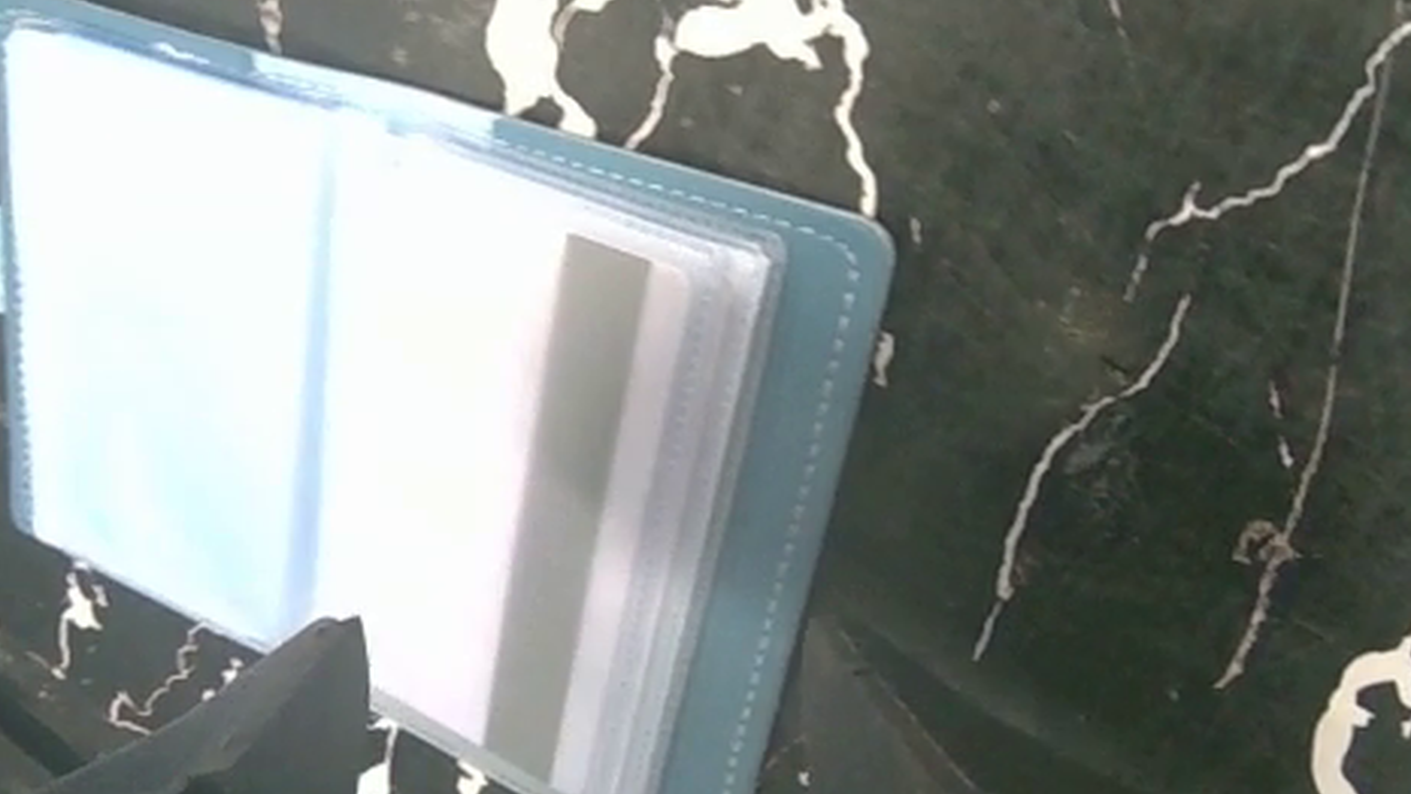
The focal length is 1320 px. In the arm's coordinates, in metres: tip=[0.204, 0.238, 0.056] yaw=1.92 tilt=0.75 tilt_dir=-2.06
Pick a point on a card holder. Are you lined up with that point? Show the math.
Card holder: at (440, 356)
Where the gripper would land if lowered straight down: (721, 538)
Error right in the image ≈ -0.044 m
Error up in the image ≈ 0.020 m
Image right, in the arm's axes = (cos(yaw), sin(yaw)) = (cos(1.92), sin(1.92)) = (-0.342, 0.940)
Image up, in the arm's axes = (-sin(yaw), cos(yaw)) = (-0.940, -0.342)
Move = error right * image right + error up * image up = -0.044 * (-0.342, 0.940) + 0.020 * (-0.940, -0.342) = (-0.004, -0.048) m
Target = tip + move = (0.204, 0.238) + (-0.004, -0.048) = (0.200, 0.190) m
Length of the move = sqrt((-0.004)^2 + (-0.048)^2) = 0.048 m
Lined up (within 0.02 m)? 0.048 >= 0.02, so no
